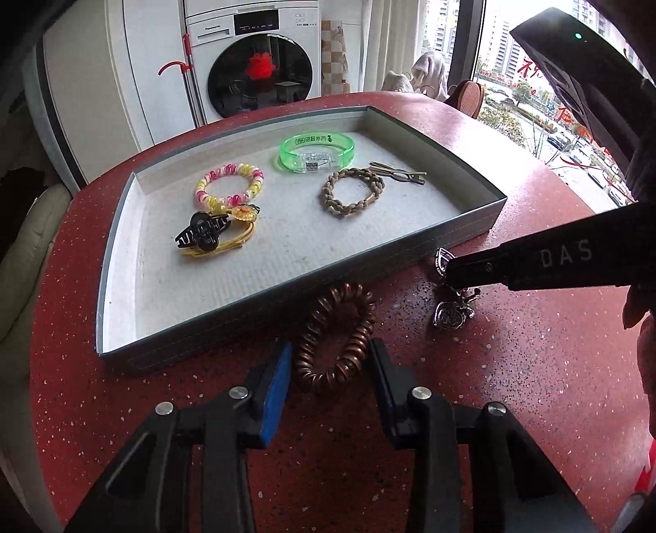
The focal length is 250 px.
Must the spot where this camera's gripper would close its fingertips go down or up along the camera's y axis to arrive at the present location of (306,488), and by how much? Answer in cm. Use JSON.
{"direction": "down", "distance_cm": 6.1}

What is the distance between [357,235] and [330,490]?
0.500 ft

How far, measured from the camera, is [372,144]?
252 mm

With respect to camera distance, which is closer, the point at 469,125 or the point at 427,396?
the point at 427,396

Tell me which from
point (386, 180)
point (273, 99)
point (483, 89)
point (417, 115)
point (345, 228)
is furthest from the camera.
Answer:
point (273, 99)

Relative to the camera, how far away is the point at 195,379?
0.115m

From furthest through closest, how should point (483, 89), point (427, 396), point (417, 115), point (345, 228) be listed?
point (483, 89) → point (417, 115) → point (345, 228) → point (427, 396)

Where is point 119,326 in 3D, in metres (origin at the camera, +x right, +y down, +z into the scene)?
(-0.127, 0.028, 0.111)

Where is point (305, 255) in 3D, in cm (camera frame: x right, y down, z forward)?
(-1.6, -1.6, 15.9)

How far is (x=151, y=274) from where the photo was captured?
151 mm

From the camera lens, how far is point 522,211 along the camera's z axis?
0.205 metres

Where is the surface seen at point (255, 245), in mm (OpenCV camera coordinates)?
(-51, -23, 163)

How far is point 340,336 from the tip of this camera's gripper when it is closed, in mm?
8

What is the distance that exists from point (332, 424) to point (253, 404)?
51 mm

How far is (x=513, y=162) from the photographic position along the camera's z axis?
0.892 feet

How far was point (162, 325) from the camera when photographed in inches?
5.13

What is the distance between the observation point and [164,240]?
6.69 inches

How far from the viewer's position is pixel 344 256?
159 millimetres

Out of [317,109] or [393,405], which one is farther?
[317,109]

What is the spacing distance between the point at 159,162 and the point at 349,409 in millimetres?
275

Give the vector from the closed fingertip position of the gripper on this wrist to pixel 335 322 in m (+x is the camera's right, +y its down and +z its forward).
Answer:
(0.003, -0.012, 0.006)

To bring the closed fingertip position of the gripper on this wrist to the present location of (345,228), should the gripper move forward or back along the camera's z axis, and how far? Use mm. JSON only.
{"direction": "forward", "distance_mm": 42}

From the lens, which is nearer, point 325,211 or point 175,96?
point 325,211

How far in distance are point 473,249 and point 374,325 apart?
0.103 m

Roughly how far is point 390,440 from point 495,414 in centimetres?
3.6

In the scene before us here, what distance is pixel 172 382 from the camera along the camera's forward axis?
113mm

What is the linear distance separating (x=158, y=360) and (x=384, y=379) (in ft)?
0.372
